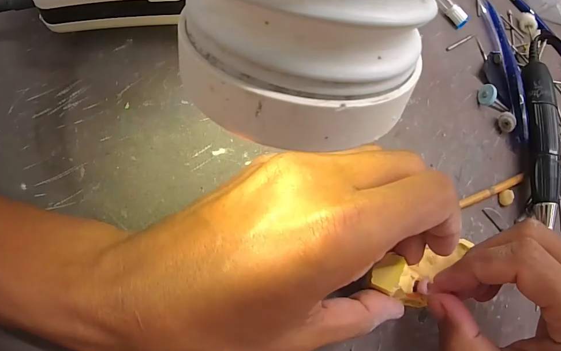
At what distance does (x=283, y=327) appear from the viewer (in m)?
0.109

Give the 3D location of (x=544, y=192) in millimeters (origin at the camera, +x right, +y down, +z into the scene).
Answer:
(173, 14, 185)

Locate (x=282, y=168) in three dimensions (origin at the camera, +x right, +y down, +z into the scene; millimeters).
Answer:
(1, -2, 108)

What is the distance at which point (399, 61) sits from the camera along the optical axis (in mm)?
69

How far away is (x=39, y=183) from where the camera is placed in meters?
0.145

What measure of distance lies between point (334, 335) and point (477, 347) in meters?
0.065

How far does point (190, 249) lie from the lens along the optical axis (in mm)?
106

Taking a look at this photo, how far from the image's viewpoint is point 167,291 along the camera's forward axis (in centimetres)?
10.1

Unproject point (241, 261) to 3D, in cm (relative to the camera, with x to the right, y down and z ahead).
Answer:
(-1.1, 2.4, 9.8)

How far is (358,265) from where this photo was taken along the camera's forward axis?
98mm

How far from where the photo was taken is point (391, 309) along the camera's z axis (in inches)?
5.59

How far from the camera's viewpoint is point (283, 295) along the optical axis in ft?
0.316

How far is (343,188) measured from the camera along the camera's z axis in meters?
0.107
